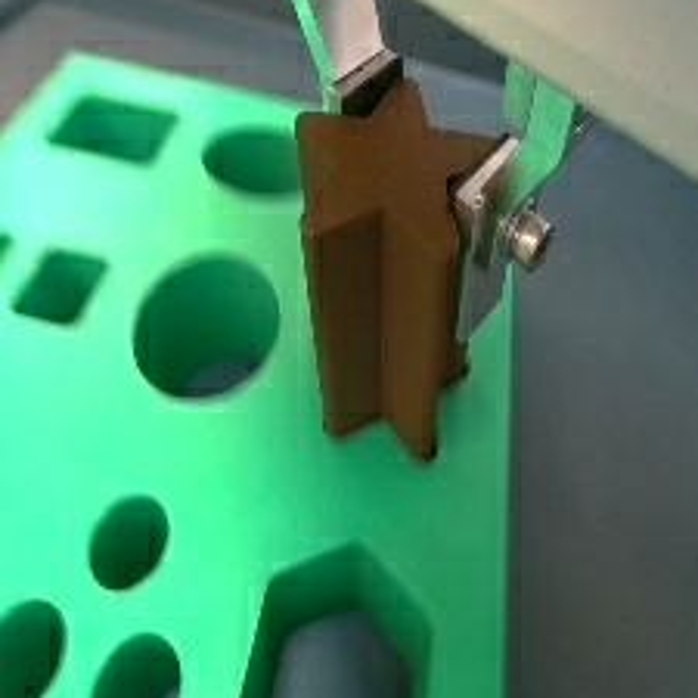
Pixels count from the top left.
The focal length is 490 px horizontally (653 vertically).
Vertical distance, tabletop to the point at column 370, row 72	114 mm
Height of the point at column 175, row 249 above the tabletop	50 mm
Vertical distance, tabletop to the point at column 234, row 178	33 mm
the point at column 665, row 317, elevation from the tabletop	0 mm
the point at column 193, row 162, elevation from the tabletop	51 mm
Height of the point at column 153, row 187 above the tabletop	51 mm
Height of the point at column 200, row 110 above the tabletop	52 mm
